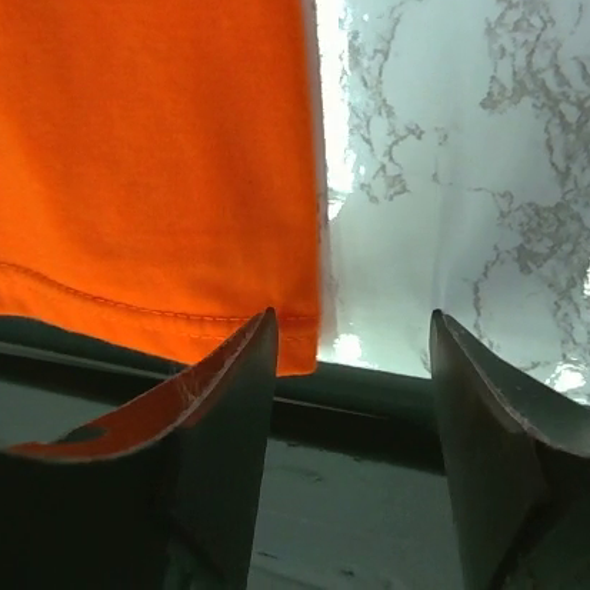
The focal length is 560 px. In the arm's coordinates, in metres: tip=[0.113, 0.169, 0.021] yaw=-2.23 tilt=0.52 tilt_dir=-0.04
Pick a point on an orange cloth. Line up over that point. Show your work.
Orange cloth: pixel (109, 146)
Going straight down, the gripper lands at: (367, 300)
Offset right in the picture ≈ -0.073 m
Offset up in the picture ≈ 0.042 m
Picture right, in the arm's axes = (cos(yaw), sin(yaw)) = (cos(-2.23), sin(-2.23)) = (-0.612, -0.790)
Picture up, in the arm's axes = (-sin(yaw), cos(yaw)) = (0.790, -0.612)
Move = offset right × picture right + offset up × picture up = -0.073 × (-0.612, -0.790) + 0.042 × (0.790, -0.612) = (0.078, 0.032) m
Target = tip + move = (0.113, 0.169) + (0.078, 0.032) = (0.191, 0.201) m
Length of the move = √(0.078² + 0.032²) = 0.084 m
Lined up to begin with (within 0.02 m)? 0.084 ≥ 0.02, so no
